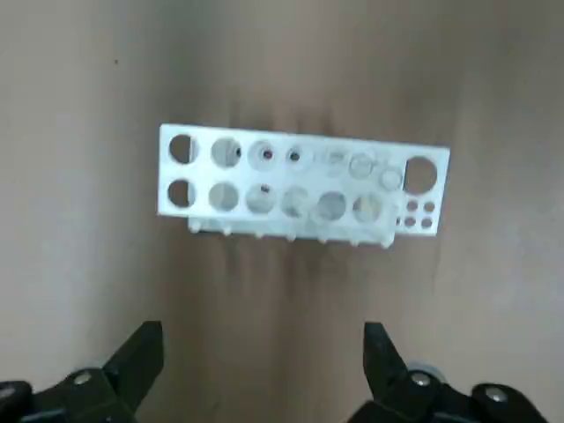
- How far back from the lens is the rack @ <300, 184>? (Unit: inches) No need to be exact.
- About 10 inches
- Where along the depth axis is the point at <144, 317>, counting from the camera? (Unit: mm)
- About 385 millimeters
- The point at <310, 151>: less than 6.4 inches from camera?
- No
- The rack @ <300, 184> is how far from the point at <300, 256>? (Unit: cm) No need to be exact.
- About 13 centimeters
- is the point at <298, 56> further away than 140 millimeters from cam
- Yes
